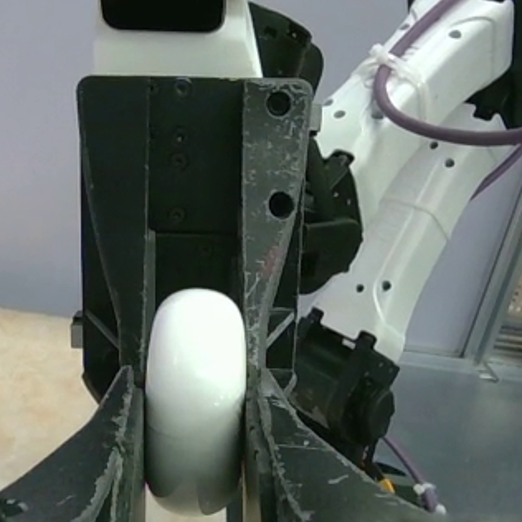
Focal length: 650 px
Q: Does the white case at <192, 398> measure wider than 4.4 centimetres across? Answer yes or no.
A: no
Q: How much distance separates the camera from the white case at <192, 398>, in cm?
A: That's 12.1 centimetres.
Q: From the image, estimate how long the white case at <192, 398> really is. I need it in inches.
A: It's about 1.8 inches long.
